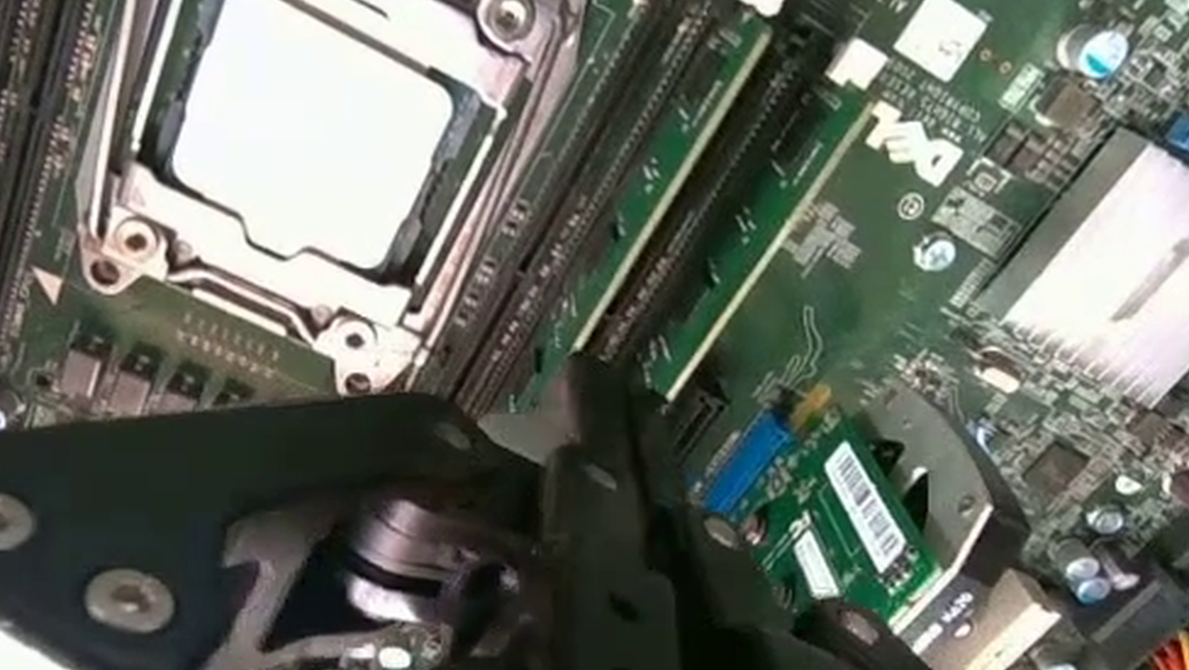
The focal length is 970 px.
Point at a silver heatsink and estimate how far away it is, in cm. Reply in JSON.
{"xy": [1148, 264], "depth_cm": 18.7}
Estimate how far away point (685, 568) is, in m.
0.122
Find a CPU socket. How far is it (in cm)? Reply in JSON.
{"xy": [335, 88], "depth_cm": 17.3}
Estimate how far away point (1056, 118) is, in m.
0.182
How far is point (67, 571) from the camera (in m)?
0.073
